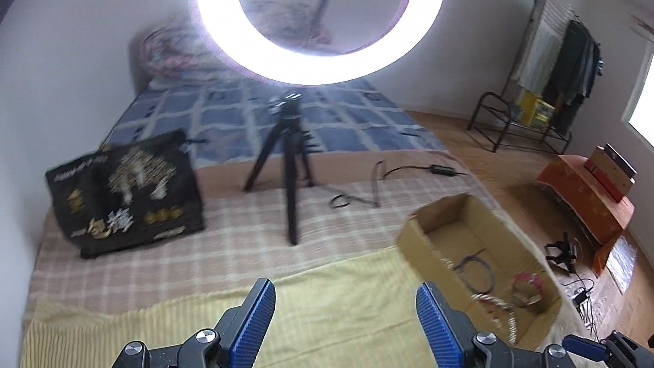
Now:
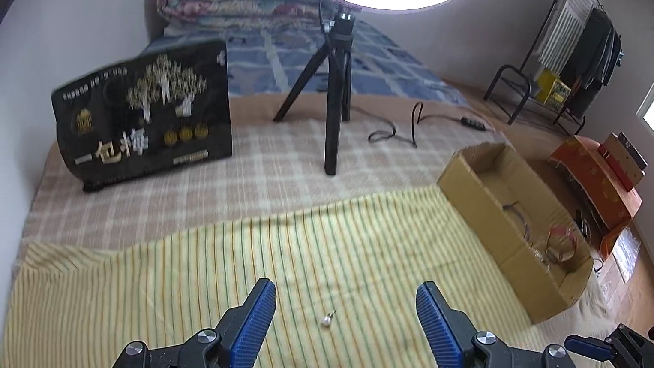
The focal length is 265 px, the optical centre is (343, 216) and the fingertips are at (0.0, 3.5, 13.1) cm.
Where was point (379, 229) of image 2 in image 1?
[333, 296]
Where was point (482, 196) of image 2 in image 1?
[433, 259]
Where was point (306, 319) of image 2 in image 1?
out of view
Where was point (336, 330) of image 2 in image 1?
out of view
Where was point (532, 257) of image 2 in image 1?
[489, 310]
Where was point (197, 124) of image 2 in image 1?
[171, 205]
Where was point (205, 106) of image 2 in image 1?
[175, 189]
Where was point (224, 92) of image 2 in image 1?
[191, 176]
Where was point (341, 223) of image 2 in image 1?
[299, 293]
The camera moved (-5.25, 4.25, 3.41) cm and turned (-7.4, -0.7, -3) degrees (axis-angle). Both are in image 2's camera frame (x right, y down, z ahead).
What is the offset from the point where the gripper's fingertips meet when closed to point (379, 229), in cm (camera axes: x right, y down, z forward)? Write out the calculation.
Match in image 1: (333, 296)
Lens distortion: small
Corrected for the turn = (333, 296) rotated by (7.4, 0.7, 3) degrees = (333, 259)
Disparity in x = 333 − 379 = -46 px
Pixels from centre = 333 − 343 = -10 px
Depth = (focal length × move right − pixels from centre × move ahead) / disparity = (265 × (-5.25) − (-10) × 3.41) / (-46) = (-1391.25 − (-34.1)) / (-46) = -1357.15 / (-46) = 29.5 cm
Right of the camera = (x − centre x) × depth / focal length = (379 − 343) × 29.5 / 265 = 4.0 cm
Down from the camera = (y − centre y) × depth / focal length = (229 − 216) × 29.5 / 265 = 1.4 cm
From the fingertips = (right, down, depth) − fingertips = (4.0, 1.4, 29.5) − (0.0, 3.5, 13.1) = (4.0, -2.1, 16.4) cm
Between the fingers? no
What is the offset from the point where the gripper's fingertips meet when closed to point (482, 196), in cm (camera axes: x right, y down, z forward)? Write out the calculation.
Match in image 1: (433, 259)
Lens distortion: too large to triangulate
Depth ≈ 29.2 cm
Right of the camera ≈ 17.0 cm
Down from the camera ≈ -2.4 cm
From the fingertips = (right, down, depth) − fingertips = (17.0, -2.4, 29.2) − (0.0, 3.5, 13.1) = (17.0, -5.9, 16.1) cm
Between the fingers? no
